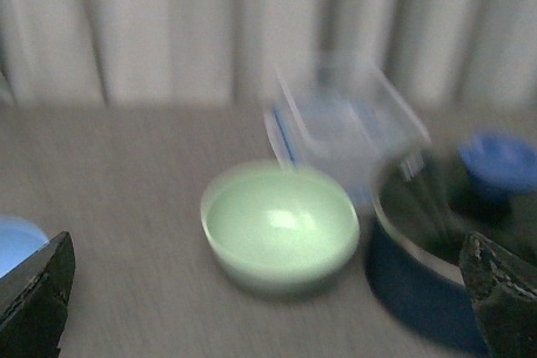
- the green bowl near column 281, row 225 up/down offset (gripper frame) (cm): down: 22.7
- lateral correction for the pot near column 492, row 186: right
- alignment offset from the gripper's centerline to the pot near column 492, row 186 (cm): right: 19.3, down: 13.3
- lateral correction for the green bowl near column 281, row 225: right
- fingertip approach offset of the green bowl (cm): 27.1
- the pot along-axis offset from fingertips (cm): 20.5
